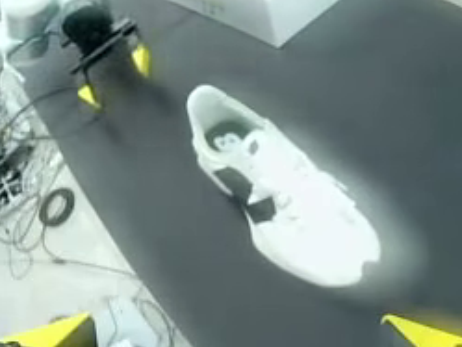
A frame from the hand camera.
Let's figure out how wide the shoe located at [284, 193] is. Approximately 9.9 cm.
